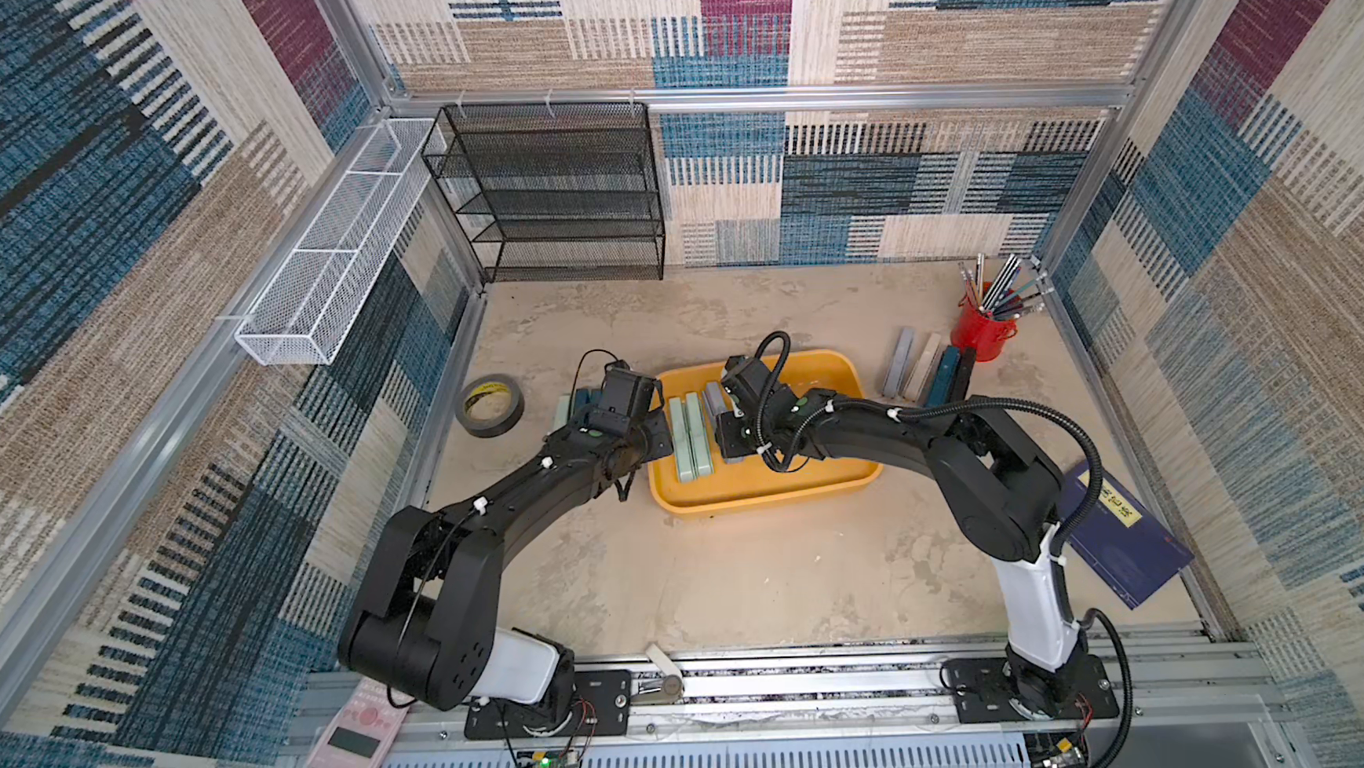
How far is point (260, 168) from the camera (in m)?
0.712
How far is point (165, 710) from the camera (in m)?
0.584
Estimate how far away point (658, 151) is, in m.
1.061
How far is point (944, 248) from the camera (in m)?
1.251
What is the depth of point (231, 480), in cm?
66.4
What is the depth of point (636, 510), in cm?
92.0
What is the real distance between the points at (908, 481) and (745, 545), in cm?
27.7
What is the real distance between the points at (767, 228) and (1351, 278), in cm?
83.4
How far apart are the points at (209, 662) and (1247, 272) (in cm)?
130.5
